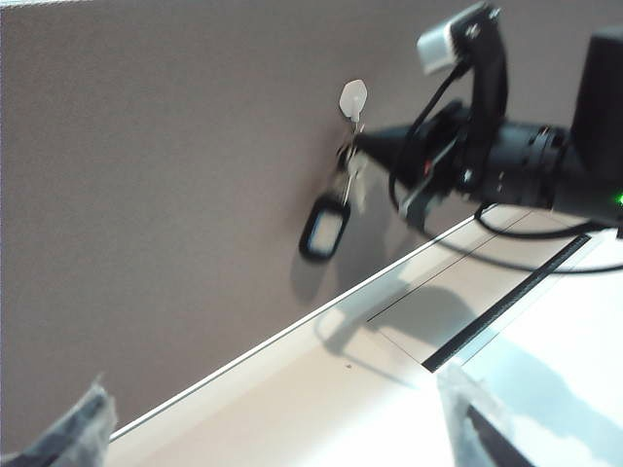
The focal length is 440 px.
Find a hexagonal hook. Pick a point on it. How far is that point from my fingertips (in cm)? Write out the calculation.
Where the fingertips would meet: pixel (276, 411), depth ≈ 9.5 cm
Hexagonal hook: pixel (353, 97), depth ≈ 37.8 cm
Ahead = object depth - fingertip depth = 37.8 - 9.5 = 28.3 cm
Right of the fingertips ≈ 3.8 cm
Down from the fingertips ≈ -15.5 cm
Distance = √(ahead² + right² + down²) = √(28.3² + 3.8² + (-15.5)²) = 32.5 cm
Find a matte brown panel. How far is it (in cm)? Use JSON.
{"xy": [175, 174], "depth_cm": 30.2}
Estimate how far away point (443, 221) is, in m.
0.601
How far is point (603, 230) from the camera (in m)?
0.282
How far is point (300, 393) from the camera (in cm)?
42.8
